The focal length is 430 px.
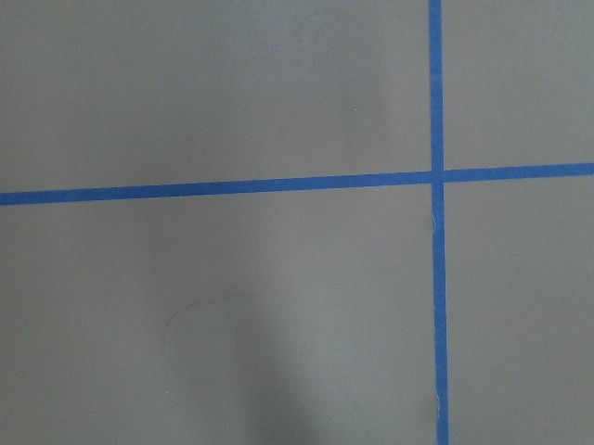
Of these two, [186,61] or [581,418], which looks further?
[581,418]

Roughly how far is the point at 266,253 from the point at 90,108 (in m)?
0.182

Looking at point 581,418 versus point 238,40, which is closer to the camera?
point 238,40

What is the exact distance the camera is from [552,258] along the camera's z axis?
352 millimetres

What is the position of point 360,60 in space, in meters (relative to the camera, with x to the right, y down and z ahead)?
(0.050, -0.127, 0.340)

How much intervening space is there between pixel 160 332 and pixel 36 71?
0.756 feet

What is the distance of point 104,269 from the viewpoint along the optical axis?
34.9cm

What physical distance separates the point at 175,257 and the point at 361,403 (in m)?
0.197

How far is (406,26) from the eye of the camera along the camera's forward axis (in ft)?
1.109

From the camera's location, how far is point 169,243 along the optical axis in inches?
13.71

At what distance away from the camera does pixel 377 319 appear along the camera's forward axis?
354 millimetres

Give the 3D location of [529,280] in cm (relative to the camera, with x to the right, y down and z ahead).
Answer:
(19.2, 4.9, 35.4)

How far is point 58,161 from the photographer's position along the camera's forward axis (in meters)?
0.343

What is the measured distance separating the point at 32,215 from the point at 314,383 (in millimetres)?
268

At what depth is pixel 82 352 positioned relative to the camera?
35.4 centimetres

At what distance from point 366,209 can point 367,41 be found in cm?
13.4

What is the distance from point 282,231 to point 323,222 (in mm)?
34

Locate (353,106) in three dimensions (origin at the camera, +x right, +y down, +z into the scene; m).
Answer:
(0.045, -0.092, 0.342)

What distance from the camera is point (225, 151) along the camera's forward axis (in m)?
0.343

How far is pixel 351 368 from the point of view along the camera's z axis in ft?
1.171
